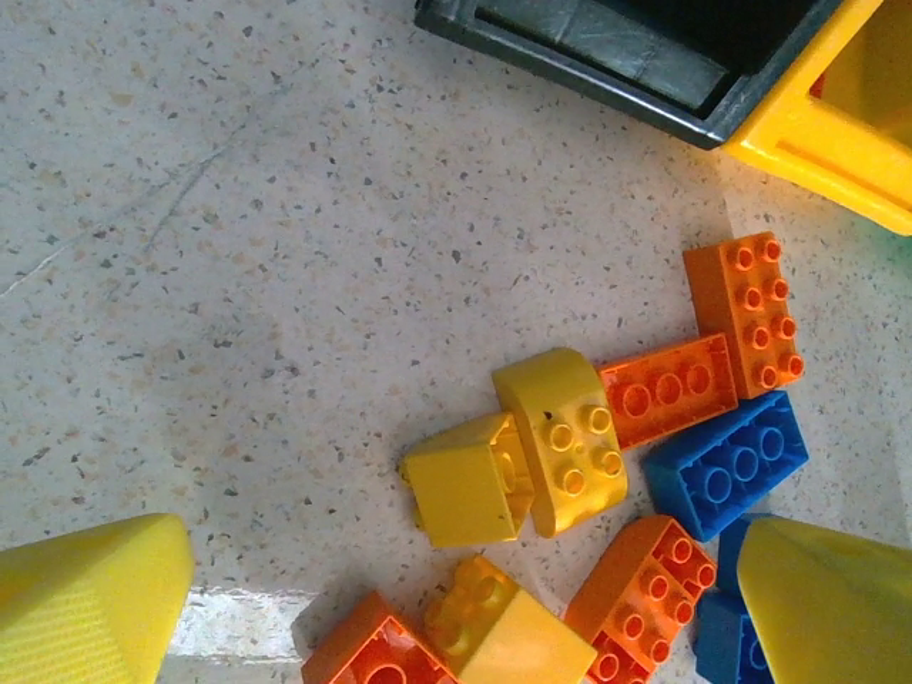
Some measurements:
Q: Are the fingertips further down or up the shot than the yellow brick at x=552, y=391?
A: down
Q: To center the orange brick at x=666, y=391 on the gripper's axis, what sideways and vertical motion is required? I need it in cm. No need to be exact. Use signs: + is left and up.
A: [-8, -4]
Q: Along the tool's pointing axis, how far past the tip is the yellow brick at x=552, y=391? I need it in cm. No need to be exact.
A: 9
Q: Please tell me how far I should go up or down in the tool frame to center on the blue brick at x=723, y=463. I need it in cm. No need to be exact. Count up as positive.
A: -7
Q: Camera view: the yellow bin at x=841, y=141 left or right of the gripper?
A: right
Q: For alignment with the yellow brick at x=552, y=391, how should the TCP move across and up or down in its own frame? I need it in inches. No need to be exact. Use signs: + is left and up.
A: [-1, -1]
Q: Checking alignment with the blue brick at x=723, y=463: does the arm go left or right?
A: right
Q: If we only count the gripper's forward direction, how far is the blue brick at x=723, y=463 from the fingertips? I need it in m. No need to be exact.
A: 0.10
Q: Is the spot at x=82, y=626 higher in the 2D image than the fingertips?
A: no
